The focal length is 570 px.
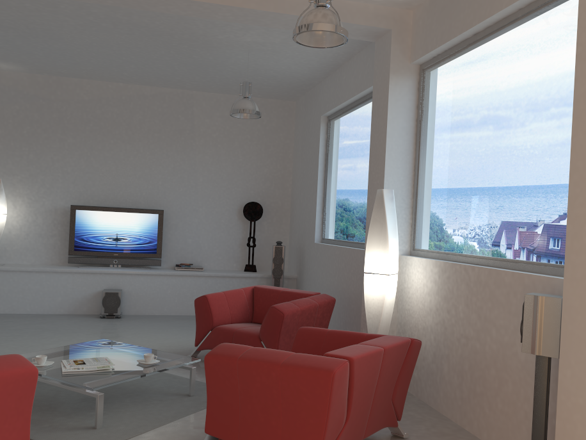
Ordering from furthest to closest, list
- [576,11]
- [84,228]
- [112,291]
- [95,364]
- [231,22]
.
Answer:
1. [84,228]
2. [112,291]
3. [231,22]
4. [95,364]
5. [576,11]

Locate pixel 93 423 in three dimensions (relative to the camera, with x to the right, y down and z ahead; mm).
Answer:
(-1364, 1388, 3852)

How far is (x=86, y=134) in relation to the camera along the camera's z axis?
871 centimetres

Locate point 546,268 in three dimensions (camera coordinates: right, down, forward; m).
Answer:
(1.59, 0.30, 3.55)

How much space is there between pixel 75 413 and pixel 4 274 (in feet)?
15.2

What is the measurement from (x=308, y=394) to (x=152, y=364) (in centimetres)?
184

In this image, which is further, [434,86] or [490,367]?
[434,86]

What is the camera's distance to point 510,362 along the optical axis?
369 cm

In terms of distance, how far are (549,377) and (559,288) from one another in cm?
51

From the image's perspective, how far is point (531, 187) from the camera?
12.4ft

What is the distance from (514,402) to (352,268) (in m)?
3.07

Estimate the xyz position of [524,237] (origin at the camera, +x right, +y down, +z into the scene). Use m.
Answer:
(1.55, 0.12, 3.82)

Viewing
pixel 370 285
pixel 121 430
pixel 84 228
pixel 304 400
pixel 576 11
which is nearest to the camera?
pixel 304 400

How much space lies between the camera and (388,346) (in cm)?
340

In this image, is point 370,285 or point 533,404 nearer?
point 533,404

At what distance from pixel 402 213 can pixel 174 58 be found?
3.82 m

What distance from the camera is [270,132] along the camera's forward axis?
9430mm

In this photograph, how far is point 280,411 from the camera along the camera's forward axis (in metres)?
3.11

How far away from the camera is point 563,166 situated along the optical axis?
3.50 meters

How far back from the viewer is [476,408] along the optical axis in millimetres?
4021

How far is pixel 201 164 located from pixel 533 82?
616 centimetres

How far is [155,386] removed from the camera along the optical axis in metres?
4.77

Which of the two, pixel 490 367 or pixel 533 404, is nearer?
pixel 533 404
